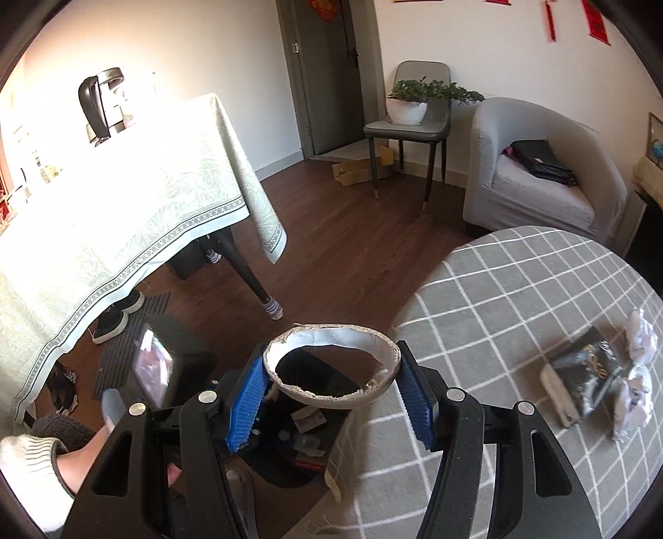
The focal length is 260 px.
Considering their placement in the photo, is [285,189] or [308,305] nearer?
[308,305]

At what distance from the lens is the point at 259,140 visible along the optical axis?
1.796 m

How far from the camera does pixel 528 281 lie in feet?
0.638

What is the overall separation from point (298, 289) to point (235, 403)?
0.904 m

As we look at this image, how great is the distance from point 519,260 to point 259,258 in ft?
3.543

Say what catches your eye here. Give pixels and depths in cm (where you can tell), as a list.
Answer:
- bin (290, 469)
- grey armchair (539, 174): 73.1 cm
- pale cloth (124, 207): 33.7 cm
- black packet (584, 369)
- plant (410, 116): 106.8 cm
- round checked table (518, 299): 18.3 cm

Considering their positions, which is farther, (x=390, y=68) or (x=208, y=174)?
(x=390, y=68)

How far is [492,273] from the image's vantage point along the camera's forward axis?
20.9 centimetres

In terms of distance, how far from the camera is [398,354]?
105 millimetres

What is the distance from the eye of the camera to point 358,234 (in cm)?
117.8

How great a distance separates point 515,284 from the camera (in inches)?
7.66

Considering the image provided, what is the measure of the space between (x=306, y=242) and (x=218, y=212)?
0.717 m

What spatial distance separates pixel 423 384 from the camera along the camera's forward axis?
81 mm

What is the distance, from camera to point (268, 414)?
0.537 m

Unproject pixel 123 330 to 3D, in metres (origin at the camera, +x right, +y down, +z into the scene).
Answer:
(-1.020, 0.252, 0.919)

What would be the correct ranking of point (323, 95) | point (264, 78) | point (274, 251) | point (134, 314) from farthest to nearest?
point (323, 95), point (264, 78), point (134, 314), point (274, 251)

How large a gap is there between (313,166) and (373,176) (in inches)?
32.66

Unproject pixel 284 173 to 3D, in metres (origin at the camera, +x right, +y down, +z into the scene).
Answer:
(-0.401, -0.896, 1.997)
